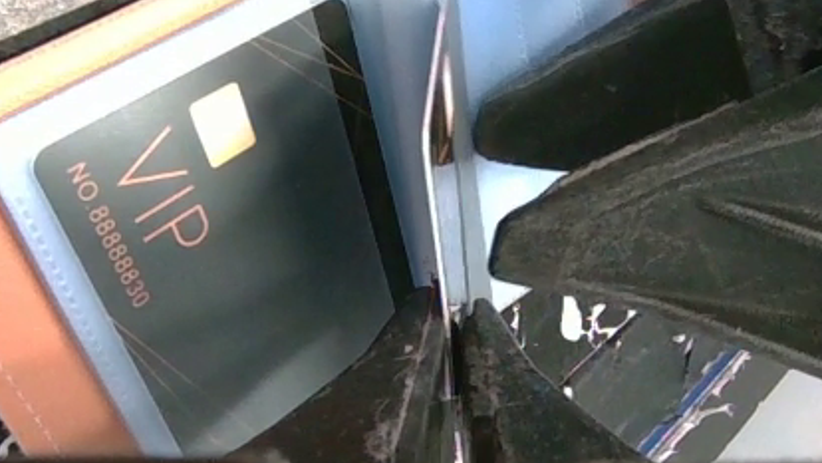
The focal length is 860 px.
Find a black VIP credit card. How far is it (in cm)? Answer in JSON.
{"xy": [217, 189], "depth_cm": 13.3}
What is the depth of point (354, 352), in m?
0.170
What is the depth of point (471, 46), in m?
0.167
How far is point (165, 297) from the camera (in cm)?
13.3
